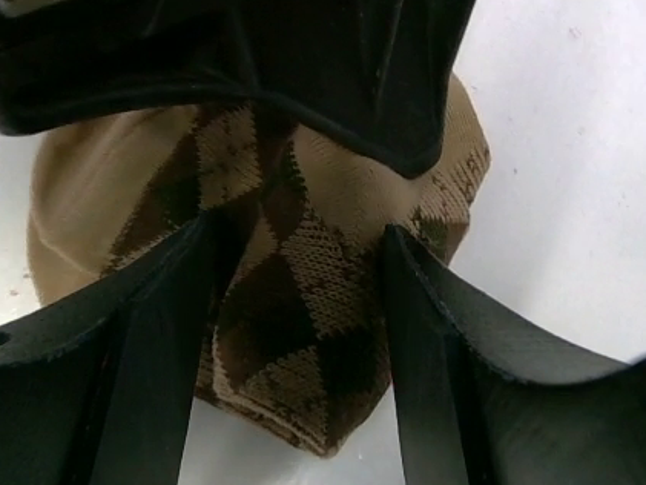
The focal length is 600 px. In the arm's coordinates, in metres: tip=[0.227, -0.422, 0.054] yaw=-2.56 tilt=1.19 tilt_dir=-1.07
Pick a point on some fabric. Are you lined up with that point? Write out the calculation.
Fabric: pixel (295, 353)
Spot straight below the gripper: (297, 236)
Gap right in the image ≈ 0.000 m
Gap up in the image ≈ -0.027 m
Image right, in the arm's axes = (cos(yaw), sin(yaw)) = (cos(-2.56), sin(-2.56)) = (-0.836, -0.549)
Image up, in the arm's axes = (-sin(yaw), cos(yaw)) = (0.549, -0.836)
Move = gap right × image right + gap up × image up = 0.000 × (-0.836, -0.549) + (-0.027) × (0.549, -0.836) = (-0.015, 0.023) m
Goal = tip + move = (0.227, -0.422) + (-0.015, 0.023) = (0.212, -0.399) m
Distance to move = √((-0.015)² + 0.023²) = 0.027 m
Lined up (within 0.02 m)? 0.027 ≥ 0.02, so no
